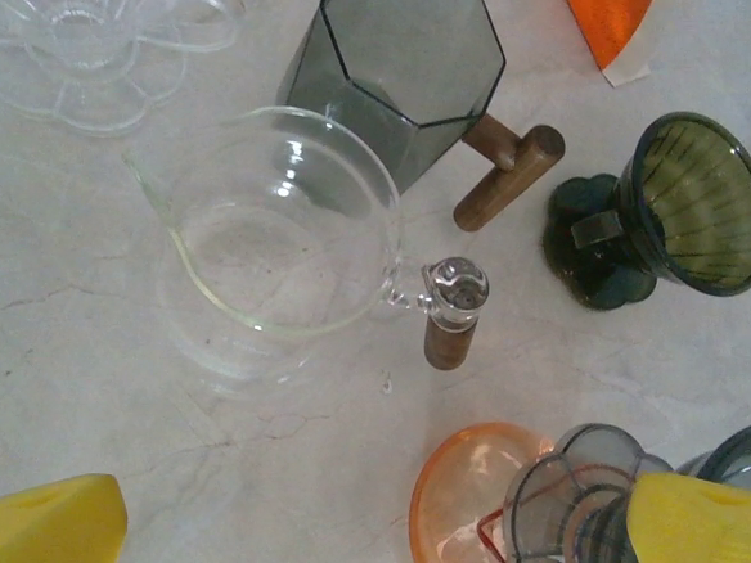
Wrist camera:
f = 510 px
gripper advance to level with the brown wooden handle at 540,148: 16.4 cm.
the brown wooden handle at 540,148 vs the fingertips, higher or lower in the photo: Higher.
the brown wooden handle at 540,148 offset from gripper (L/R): 7.5 cm right.
